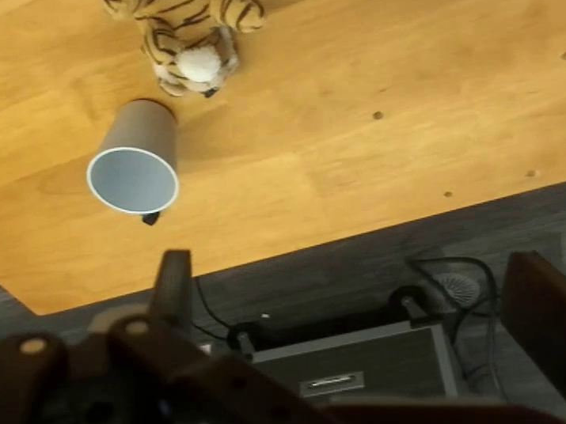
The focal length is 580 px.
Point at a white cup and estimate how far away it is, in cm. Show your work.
Position in the image: (130, 184)
Opposite edges: (129, 103), (133, 214)
Size in the image = √((133 − 129)² + (214 − 103)²) = 111 px
Real size ≈ 10.0 cm
Depth = focal length × real size / size in the image = 580 × 10.0 / 111 = 52.3 cm
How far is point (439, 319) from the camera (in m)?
1.956
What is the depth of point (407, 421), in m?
0.092
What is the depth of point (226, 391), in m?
0.089
